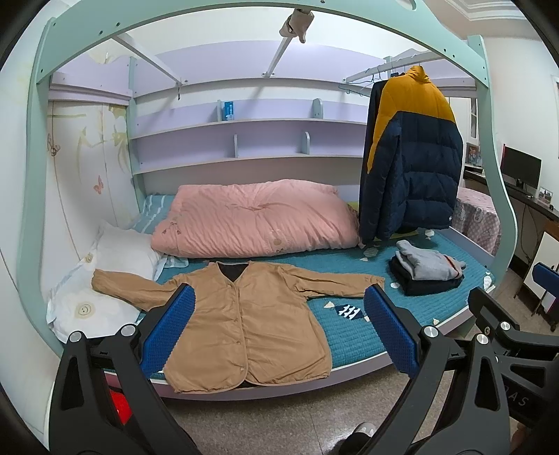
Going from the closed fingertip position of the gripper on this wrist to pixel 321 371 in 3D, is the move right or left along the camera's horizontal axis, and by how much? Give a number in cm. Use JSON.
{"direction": "right", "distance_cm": 11.4}

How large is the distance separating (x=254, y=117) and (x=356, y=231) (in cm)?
97.4

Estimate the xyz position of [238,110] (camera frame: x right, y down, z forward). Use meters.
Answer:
(-0.270, -0.769, 1.256)

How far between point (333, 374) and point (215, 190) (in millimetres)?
1039

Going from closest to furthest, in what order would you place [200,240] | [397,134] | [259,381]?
[259,381] → [397,134] → [200,240]

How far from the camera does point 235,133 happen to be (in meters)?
1.300

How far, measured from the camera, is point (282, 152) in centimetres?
140.7

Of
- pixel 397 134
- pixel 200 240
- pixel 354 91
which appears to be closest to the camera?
pixel 397 134

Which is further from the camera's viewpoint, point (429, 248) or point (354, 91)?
point (354, 91)

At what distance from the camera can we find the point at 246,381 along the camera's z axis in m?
0.454

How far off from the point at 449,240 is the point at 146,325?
56.76 inches

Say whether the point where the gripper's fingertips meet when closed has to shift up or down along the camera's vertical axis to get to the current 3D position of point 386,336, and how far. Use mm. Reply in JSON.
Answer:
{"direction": "down", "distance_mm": 20}

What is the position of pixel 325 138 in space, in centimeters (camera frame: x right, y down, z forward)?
(32.8, -61.5, 140.0)

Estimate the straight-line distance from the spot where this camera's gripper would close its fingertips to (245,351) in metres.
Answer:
0.504

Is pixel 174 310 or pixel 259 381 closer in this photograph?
pixel 174 310

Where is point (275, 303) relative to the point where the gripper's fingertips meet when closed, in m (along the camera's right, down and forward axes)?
(-0.013, 0.231, 0.575)

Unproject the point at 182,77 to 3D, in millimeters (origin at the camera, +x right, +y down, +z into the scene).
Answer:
(-640, -990, 1069)

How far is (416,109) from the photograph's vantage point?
66.2 centimetres

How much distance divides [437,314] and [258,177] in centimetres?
130.3

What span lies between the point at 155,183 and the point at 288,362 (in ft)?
4.748

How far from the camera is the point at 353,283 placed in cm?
76.6

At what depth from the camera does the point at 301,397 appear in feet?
2.375

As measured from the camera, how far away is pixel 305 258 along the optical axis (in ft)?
3.221

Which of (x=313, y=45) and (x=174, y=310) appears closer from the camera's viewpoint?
(x=174, y=310)

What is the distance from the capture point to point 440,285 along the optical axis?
0.654m

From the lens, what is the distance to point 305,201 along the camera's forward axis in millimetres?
1013

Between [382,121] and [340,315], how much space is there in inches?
28.58
